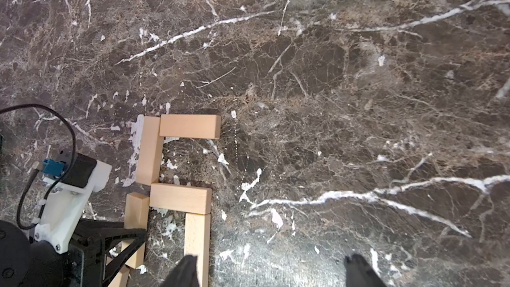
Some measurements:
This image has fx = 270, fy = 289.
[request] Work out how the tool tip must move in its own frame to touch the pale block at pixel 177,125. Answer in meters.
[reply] Left: 0.131 meters, down: 0.090 meters, forward: 0.268 meters.
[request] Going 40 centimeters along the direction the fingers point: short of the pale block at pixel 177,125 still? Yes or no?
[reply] No.
